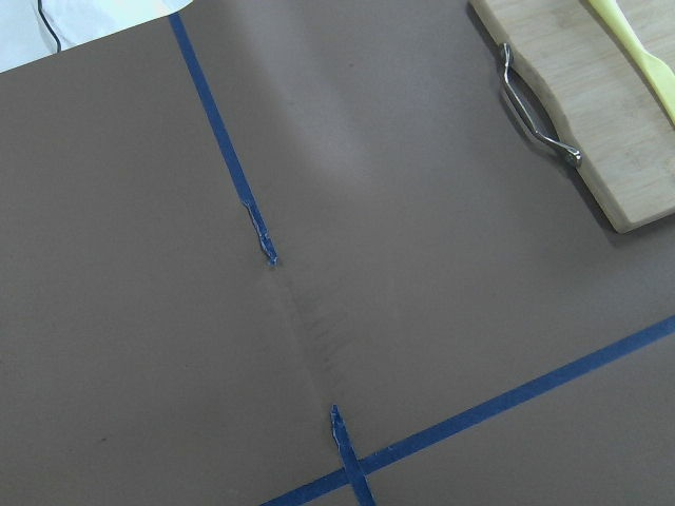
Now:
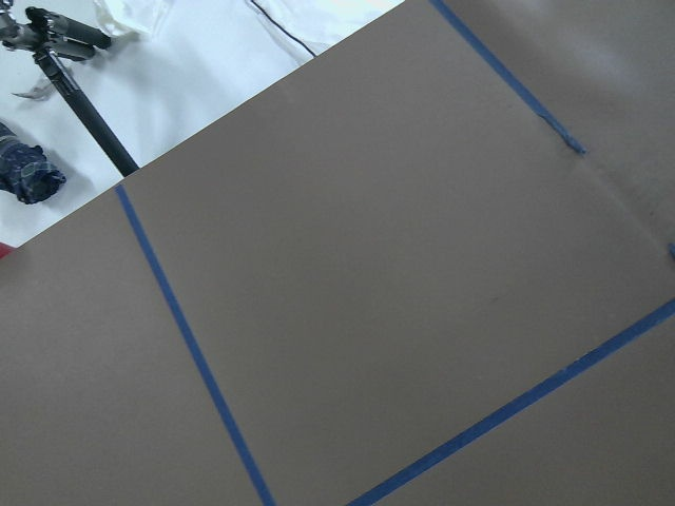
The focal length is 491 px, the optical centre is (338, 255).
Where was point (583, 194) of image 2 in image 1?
[257, 317]
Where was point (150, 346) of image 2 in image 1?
out of view
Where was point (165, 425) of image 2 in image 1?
out of view
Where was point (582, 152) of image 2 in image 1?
[275, 261]
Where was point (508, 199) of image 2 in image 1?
[168, 304]
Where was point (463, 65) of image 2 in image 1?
[180, 119]
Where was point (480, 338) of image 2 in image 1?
[66, 489]
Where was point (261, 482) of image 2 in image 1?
out of view
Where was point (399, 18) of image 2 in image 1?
[129, 42]
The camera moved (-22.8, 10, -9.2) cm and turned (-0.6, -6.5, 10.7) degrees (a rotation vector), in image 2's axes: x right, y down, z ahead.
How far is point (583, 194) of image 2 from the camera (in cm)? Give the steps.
Same point in image 1: (257, 317)
Lens distortion: small
With the camera's turn undone = (257, 317) rotated by (0.6, 6.5, -10.7) degrees = (325, 320)
Disparity in x = 325 − 583 = -258 px
Pixels from centre = 325 − 338 = -13 px
Depth = (focal length × move right − pixels from centre × move ahead) / disparity = (491 × (-22.8) − (-13) × (-9.2)) / (-258) = (-11194.8 − 119.6) / (-258) = -11314.4 / (-258) = 43.9 cm
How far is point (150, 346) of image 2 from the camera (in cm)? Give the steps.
Same point in image 1: out of view, so can't triangulate
Estimated depth ≈ 47.5 cm
